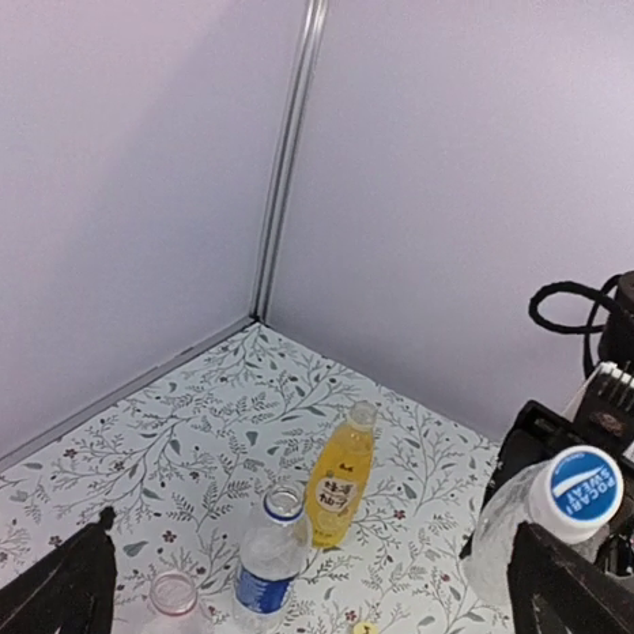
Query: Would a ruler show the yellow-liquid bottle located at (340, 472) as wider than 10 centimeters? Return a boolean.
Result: False
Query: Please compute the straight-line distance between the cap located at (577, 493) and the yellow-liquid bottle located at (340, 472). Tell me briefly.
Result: Around 36.4 centimeters.
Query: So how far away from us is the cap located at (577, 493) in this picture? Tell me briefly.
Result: Estimated at 13.0 centimeters.
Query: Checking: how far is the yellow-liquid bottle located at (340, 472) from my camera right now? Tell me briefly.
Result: The depth is 47.4 centimeters.
